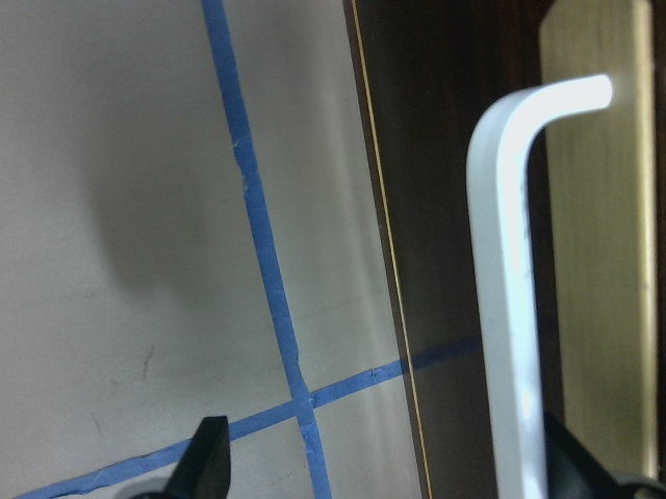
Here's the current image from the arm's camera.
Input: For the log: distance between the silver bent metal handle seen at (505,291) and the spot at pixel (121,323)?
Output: roughly 18.9cm
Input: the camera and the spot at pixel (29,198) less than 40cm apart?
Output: yes
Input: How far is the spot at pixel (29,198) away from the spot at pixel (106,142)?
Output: roughly 4.1cm
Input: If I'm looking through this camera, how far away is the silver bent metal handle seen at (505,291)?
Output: roughly 11.8cm
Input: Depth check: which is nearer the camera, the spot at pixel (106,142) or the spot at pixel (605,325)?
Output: the spot at pixel (605,325)
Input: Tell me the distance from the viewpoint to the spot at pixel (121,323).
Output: roughly 23.5cm
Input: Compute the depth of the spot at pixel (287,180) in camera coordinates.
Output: roughly 25.1cm
